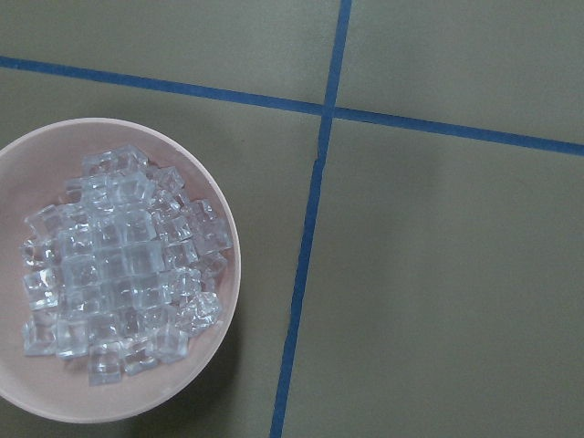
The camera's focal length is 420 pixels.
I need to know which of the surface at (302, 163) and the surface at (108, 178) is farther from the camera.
The surface at (302, 163) is deeper.

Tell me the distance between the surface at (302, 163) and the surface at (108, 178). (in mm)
~161 millimetres

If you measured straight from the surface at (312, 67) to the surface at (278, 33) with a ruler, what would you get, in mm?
44 millimetres

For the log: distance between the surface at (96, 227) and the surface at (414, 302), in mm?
I'd say 270 millimetres.

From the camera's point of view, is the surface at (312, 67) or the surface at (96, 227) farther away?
The surface at (312, 67) is further.

